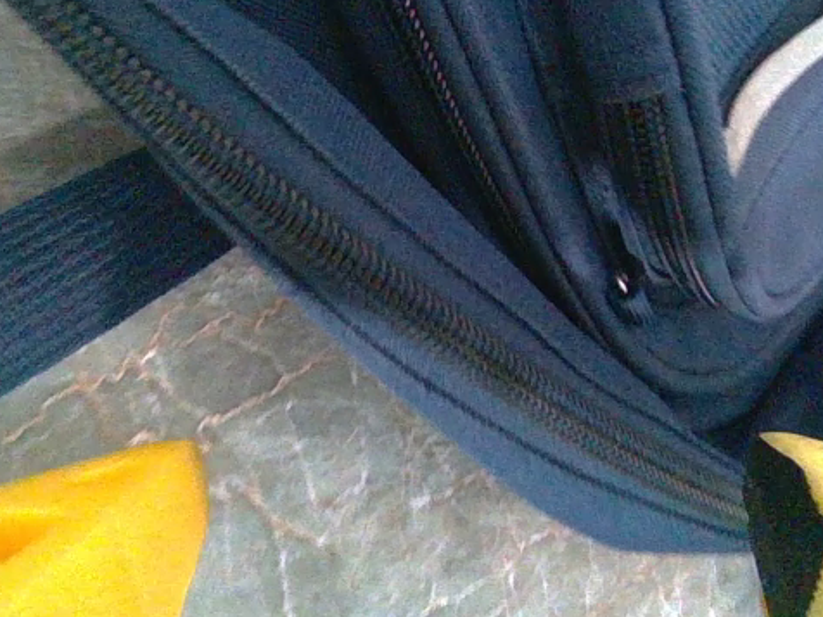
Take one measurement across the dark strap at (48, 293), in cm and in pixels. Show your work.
Real size ≈ 2.5 cm
Endpoints: (4, 215), (78, 346)
Size in pixels = √((78 − 4)² + (346 − 215)²) = 150 px
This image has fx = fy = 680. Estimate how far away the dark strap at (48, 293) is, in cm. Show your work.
Depth = focal length × real size / size in pixels = 680 × 2.5 / 150 = 11.3 cm
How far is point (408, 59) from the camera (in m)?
0.10
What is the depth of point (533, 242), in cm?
11.4
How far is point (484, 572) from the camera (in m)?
0.17
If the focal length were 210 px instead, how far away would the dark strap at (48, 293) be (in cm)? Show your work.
Depth = focal length × real size / size in pixels = 210 × 2.5 / 150 = 3.5 cm
